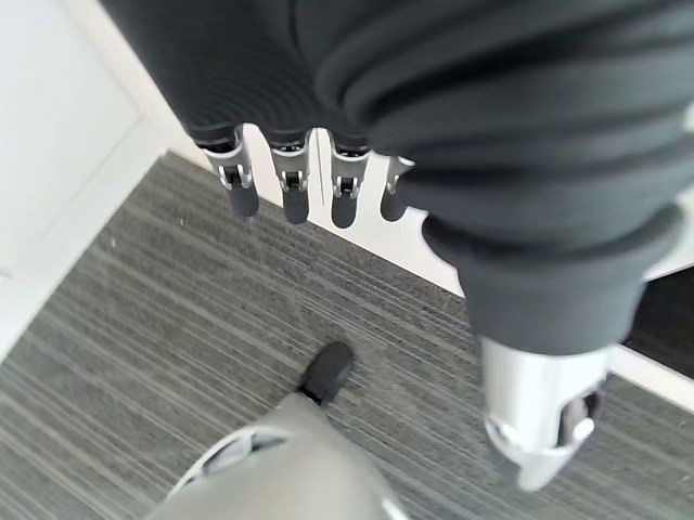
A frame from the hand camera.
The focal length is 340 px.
The spot at pixel column 182, row 242 sits 693 millimetres from the camera.
The spot at pixel column 210, row 263 has a depth from the camera of 680 millimetres.
The depth of the spot at pixel column 397, row 304 is 648 millimetres.
Of the spot at pixel column 534, row 451 and the spot at pixel column 126, row 277, the more distant from the viewpoint is the spot at pixel column 126, row 277.
The distance of the spot at pixel column 210, row 263 from the spot at pixel column 182, row 242 is about 79 millimetres.
Going straight from the spot at pixel column 143, row 179 to the spot at pixel column 534, row 451 covers 854 millimetres.
